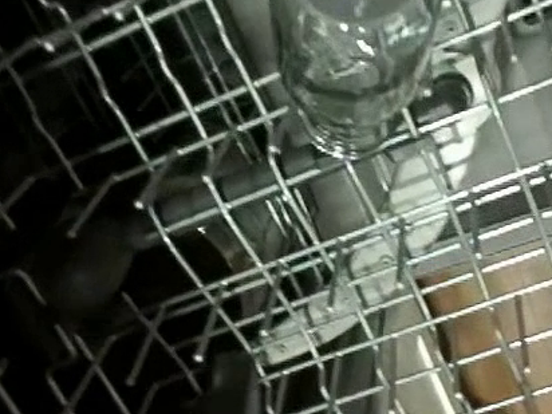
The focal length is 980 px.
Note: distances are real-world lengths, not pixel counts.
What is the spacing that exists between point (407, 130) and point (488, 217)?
0.337 ft

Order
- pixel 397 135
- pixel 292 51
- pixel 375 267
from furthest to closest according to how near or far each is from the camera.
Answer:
pixel 375 267 → pixel 397 135 → pixel 292 51

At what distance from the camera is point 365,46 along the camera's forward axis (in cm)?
44.3

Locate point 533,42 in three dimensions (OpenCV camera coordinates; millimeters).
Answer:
(147, -94, 561)

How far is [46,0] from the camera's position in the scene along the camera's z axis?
23.13 inches

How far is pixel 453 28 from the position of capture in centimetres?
57.0

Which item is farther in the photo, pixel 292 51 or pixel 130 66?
pixel 130 66

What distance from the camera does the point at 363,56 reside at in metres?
0.449

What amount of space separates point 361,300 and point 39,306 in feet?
0.703

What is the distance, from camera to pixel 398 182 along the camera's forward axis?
24.62 inches

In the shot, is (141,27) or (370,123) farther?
(141,27)

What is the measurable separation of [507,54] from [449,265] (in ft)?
0.492

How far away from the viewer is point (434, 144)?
61.2cm

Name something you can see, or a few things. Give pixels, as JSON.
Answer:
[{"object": "clear glass", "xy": [355, 12]}]

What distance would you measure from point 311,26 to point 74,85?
222 mm

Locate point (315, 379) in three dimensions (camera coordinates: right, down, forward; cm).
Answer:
(2.8, 12.3, 69.2)

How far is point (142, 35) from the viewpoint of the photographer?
0.603 m

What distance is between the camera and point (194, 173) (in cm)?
61.5
